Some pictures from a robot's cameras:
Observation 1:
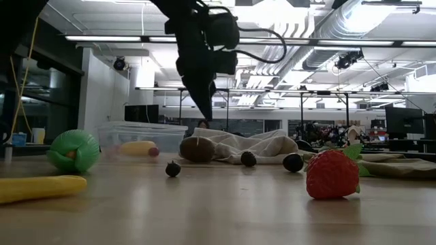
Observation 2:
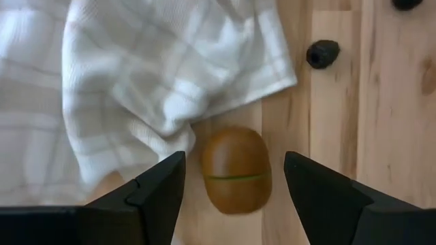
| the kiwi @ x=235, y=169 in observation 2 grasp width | 0.049 metres |
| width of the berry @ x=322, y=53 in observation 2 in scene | 0.027 metres |
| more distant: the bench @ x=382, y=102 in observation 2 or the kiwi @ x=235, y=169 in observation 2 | The bench |
